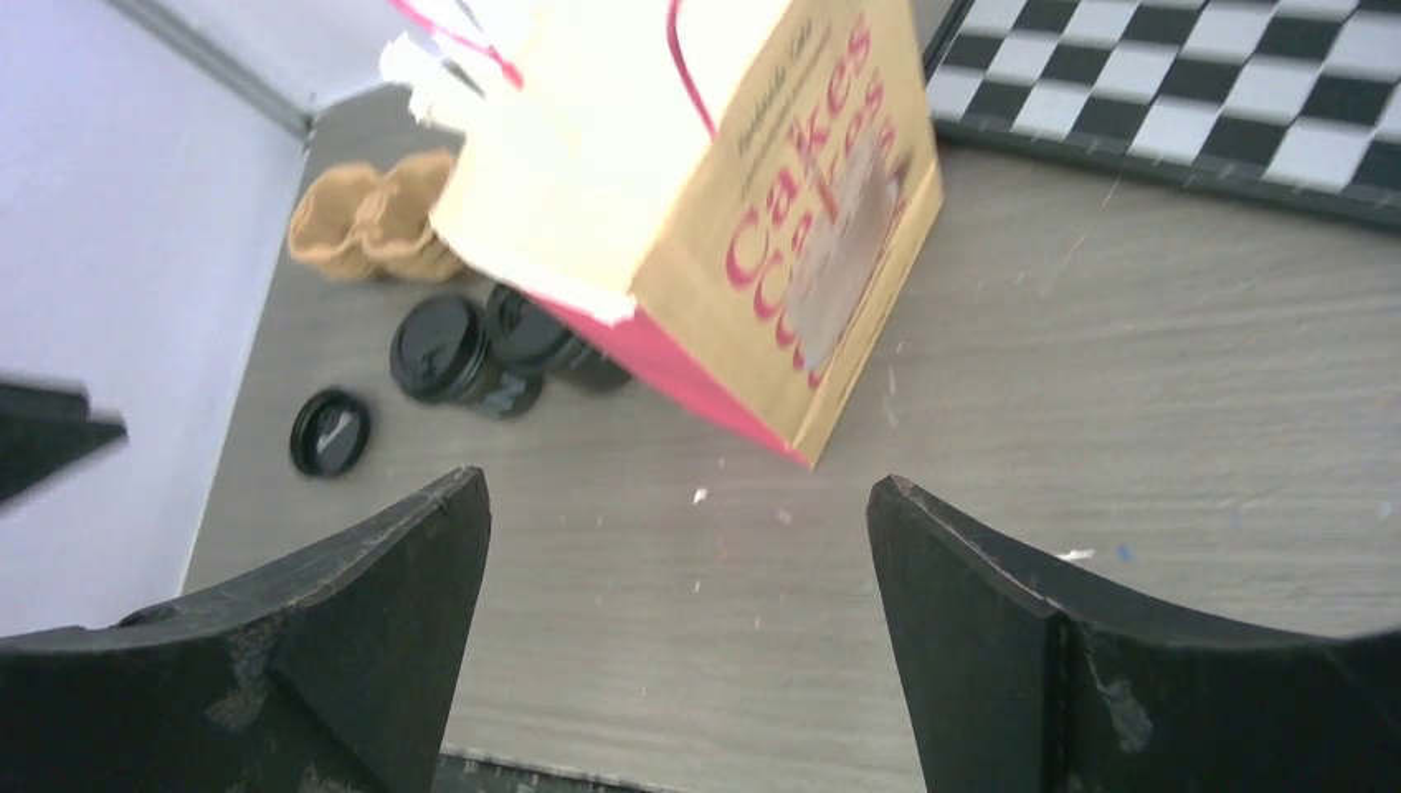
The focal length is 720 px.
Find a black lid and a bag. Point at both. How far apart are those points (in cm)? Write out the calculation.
Black lid: pixel (332, 420), depth ≈ 69.7 cm
Bag: pixel (717, 251), depth ≈ 27.9 cm
Offset in the image plane ≈ 36.9 cm
Depth offset = 69.7 - 27.9 = 41.8 cm
Straight-line distance = √(offset in the image plane² + depth offset²) = √(36.9² + 41.8²) = 55.8 cm
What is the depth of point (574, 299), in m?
0.255
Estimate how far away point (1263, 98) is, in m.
0.410
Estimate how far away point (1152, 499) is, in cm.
39.1
